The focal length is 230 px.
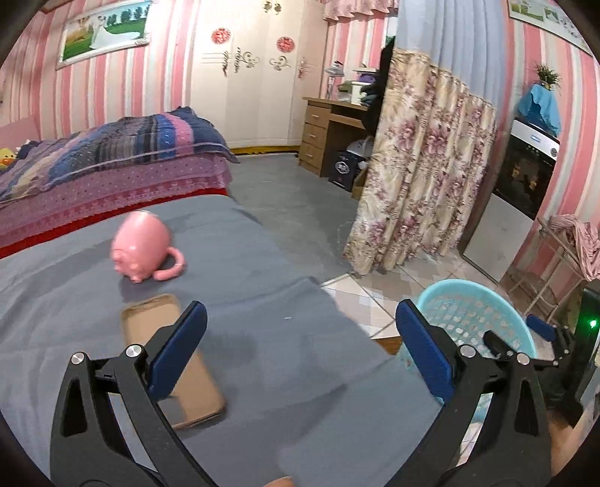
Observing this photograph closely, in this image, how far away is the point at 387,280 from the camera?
3.463ft

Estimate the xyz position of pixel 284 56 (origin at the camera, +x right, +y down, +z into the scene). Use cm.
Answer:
(-17.3, -206.6, 203.8)

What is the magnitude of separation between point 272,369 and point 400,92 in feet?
2.662

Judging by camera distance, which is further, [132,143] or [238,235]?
[132,143]

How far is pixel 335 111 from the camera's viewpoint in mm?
1783

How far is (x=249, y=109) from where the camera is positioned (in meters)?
2.242

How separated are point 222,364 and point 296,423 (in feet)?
0.293

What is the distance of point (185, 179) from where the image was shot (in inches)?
40.33

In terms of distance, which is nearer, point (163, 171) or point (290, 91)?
point (163, 171)

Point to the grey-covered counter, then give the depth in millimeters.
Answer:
(263, 262), 311 millimeters

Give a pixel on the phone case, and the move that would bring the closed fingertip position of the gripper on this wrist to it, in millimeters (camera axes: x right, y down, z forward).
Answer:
(188, 378), offset (-102, 95, 36)

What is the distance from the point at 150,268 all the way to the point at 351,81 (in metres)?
2.393

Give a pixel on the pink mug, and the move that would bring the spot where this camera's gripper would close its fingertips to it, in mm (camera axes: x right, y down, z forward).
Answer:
[144,245], offset (-188, -25, 107)

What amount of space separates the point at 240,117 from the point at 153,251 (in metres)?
2.445

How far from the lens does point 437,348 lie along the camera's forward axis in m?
0.067

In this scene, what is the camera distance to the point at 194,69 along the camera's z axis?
5.493 ft

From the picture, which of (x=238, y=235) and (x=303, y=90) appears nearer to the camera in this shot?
(x=238, y=235)

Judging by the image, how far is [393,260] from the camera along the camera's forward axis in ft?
3.309

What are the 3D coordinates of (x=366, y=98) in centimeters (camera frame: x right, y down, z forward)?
(48.6, -101.2, 140.6)

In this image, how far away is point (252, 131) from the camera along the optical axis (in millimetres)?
2412
